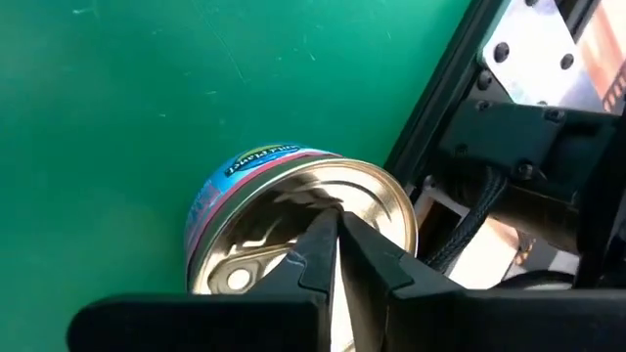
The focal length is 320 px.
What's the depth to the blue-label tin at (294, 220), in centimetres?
Roughly 10.0 cm.
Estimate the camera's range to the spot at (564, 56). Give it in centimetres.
Roughly 17.1 cm.
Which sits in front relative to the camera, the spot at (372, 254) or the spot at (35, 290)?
The spot at (372, 254) is in front.
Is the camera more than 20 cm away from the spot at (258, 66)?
Nope
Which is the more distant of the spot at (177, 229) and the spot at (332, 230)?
The spot at (177, 229) is the more distant one.
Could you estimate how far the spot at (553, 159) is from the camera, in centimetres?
The depth is 11.1 cm.
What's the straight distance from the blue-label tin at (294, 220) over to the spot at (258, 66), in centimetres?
Straight line: 5.7 cm.
